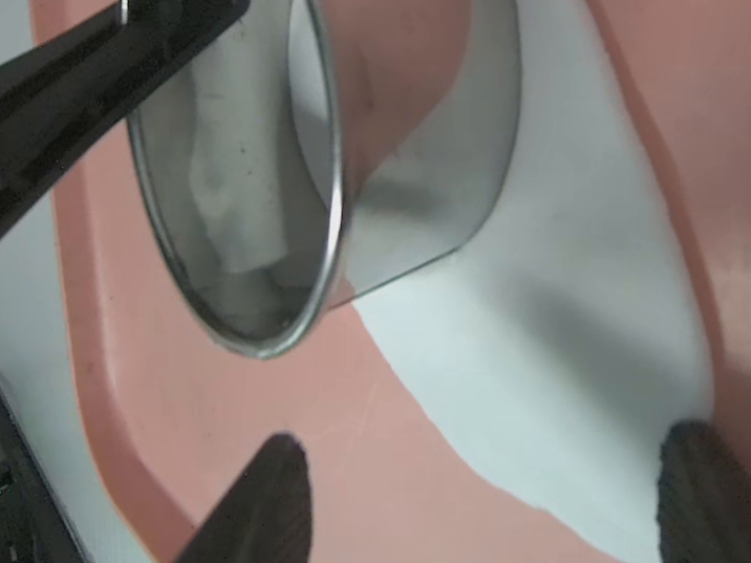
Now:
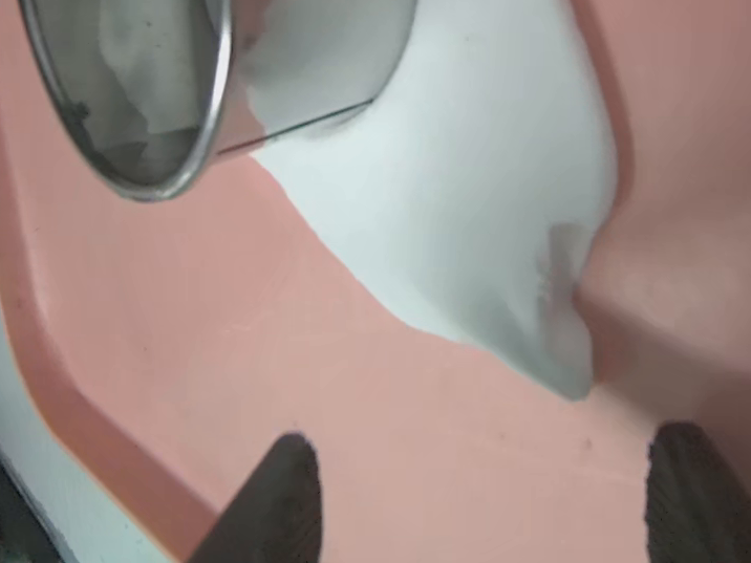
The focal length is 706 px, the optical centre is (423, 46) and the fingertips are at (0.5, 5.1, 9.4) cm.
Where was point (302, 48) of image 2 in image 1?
[395, 215]
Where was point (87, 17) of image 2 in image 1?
[184, 154]
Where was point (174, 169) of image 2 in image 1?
[272, 331]
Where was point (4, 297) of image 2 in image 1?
[76, 360]
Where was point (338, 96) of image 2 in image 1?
[425, 252]
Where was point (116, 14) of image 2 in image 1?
[210, 146]
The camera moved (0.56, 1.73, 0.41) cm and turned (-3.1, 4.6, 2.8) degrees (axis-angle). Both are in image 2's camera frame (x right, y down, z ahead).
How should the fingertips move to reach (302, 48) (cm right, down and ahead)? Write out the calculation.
In image 1: (395, 215)
Lens distortion: small, but non-square pixels can throw off triangulation
Depth ≈ 9.1 cm
Right of the camera = (x - centre x) × depth / focal length = (302 - 423) × 9.1 / 706 = -1.6 cm
Down from the camera = (y - centre y) × depth / focal length = (48 - 46) × 9.1 / 706 = 0.0 cm
Offset = (right, down, depth) - fingertips = (-1.6, 0.0, 9.1) - (0.5, 5.1, 9.4) = (-2.1, -5.1, -0.3) cm
Would closing now pinch that exact spot? no
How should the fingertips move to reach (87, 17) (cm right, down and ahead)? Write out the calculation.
In image 1: (184, 154)
Lens distortion: small, but non-square pixels can throw off triangulation
Depth ≈ 12.2 cm
Right of the camera = (x - centre x) × depth / focal length = (87 - 423) × 12.2 / 706 = -5.8 cm
Down from the camera = (y - centre y) × depth / focal length = (17 - 46) × 12.2 / 706 = -0.5 cm
Offset = (right, down, depth) - fingertips = (-5.8, -0.5, 12.2) - (0.5, 5.1, 9.4) = (-6.3, -5.6, 2.8) cm
Would closing now pinch that exact spot? no
